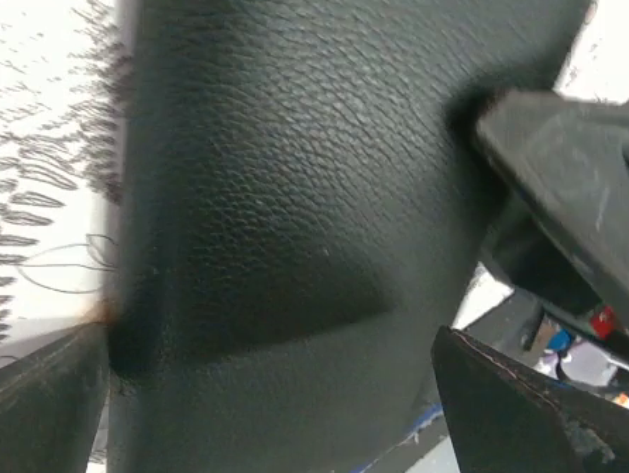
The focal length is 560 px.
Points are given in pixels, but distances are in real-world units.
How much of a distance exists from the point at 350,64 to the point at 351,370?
96mm

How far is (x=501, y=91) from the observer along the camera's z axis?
0.152 m

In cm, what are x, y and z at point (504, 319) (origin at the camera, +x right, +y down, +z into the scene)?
(12.5, 5.5, 37.1)

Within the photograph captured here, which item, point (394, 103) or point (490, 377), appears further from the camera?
point (394, 103)

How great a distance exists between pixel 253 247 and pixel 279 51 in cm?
4.5

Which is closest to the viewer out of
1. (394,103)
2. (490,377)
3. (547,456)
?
(547,456)

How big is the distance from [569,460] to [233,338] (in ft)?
0.284

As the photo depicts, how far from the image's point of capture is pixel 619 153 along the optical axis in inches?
5.20

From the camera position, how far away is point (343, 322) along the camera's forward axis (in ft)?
0.531

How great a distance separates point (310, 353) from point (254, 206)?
0.055 metres

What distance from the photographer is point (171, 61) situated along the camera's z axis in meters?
0.112

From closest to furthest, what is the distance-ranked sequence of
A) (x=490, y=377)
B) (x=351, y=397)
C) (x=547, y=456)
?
(x=547, y=456), (x=490, y=377), (x=351, y=397)

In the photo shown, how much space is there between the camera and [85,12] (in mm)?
107

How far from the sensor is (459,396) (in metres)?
0.131

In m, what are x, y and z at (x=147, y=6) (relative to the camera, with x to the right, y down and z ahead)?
(-0.033, -0.046, 0.111)

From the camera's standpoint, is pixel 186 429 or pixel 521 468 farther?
pixel 186 429

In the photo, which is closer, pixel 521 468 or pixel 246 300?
pixel 521 468

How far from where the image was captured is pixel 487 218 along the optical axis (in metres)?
0.181

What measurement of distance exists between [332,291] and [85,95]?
0.079 meters

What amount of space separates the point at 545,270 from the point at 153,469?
0.494 ft

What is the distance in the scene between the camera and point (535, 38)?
0.488 ft

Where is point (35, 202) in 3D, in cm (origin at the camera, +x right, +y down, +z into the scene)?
(-6.1, -0.7, 11.7)

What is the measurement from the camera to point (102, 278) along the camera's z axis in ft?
0.453
